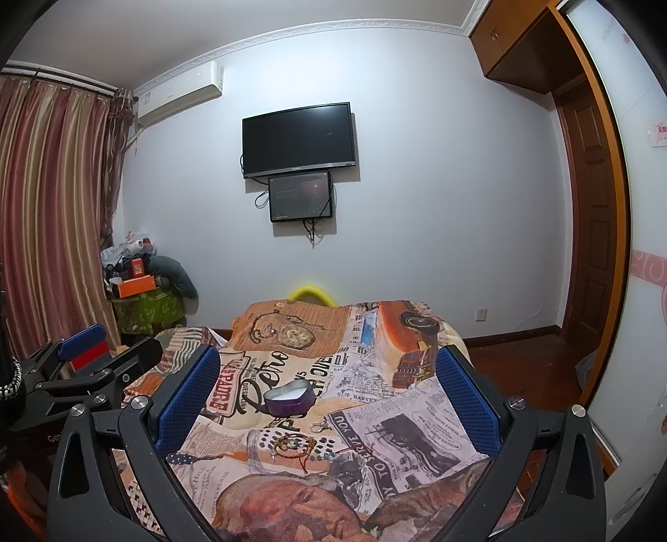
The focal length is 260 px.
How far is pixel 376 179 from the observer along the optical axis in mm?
1515

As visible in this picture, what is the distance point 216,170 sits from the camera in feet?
5.35

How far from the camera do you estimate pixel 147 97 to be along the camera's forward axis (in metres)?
1.42

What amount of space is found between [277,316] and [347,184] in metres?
1.00

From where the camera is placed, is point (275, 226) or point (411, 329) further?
point (275, 226)

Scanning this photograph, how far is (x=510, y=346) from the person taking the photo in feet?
5.12

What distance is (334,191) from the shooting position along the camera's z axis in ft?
5.13

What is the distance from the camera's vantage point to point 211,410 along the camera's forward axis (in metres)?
0.44

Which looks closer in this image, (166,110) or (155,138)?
(166,110)

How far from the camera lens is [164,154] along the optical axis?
65.07 inches

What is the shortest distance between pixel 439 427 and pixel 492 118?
6.379 feet

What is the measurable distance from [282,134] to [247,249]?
0.80 meters

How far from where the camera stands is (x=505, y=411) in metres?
0.06

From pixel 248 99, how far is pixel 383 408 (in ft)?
6.49

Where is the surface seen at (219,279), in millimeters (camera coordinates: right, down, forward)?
(-772, 27, 1788)

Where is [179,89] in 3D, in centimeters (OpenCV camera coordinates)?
(-114.1, -146.2, 138.7)

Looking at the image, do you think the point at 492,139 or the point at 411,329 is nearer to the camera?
the point at 411,329

